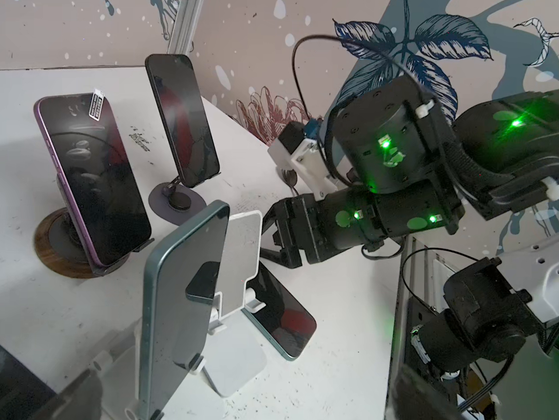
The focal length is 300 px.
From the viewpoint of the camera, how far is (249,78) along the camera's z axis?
0.742m

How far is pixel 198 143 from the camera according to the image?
377 mm

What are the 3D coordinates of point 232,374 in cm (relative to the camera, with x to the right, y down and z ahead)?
(-4.8, 15.1, 29.1)

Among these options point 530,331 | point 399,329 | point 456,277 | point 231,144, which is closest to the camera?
point 530,331

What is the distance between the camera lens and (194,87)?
376 mm

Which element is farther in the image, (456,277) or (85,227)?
(456,277)

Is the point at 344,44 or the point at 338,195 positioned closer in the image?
the point at 338,195

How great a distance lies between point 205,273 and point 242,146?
0.489 metres

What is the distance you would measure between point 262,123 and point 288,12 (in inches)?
9.23

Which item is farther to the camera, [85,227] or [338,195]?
[338,195]

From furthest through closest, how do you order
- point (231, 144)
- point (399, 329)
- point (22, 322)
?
point (231, 144), point (399, 329), point (22, 322)

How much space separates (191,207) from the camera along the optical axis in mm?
428

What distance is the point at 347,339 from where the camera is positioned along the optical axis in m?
0.406

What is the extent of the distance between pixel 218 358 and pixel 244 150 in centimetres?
42.9

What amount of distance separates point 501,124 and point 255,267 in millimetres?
232

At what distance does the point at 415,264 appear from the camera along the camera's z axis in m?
0.645

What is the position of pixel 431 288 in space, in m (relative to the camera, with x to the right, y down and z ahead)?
(0.281, 0.137, 0.602)

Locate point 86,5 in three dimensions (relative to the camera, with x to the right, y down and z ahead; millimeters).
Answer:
(-371, -365, 530)

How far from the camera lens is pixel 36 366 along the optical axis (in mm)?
212

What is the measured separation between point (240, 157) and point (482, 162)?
1.428 ft

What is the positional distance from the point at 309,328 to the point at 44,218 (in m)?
0.324

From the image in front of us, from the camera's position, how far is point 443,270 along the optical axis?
0.681 metres

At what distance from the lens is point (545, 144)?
23.1 centimetres
